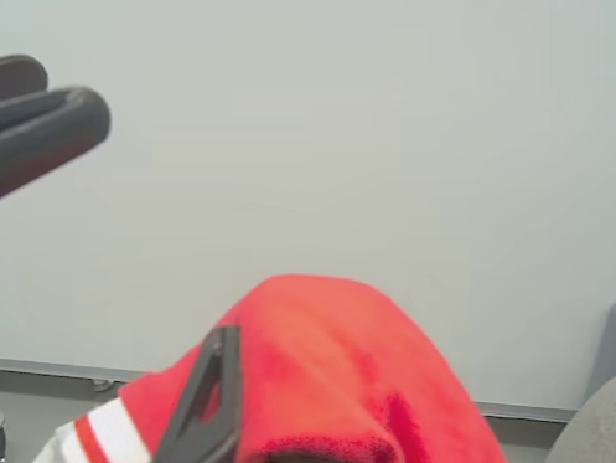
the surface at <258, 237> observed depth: 70 cm
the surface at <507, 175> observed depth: 64 cm
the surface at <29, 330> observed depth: 79 cm
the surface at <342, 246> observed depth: 69 cm
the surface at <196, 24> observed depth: 61 cm
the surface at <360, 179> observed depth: 66 cm
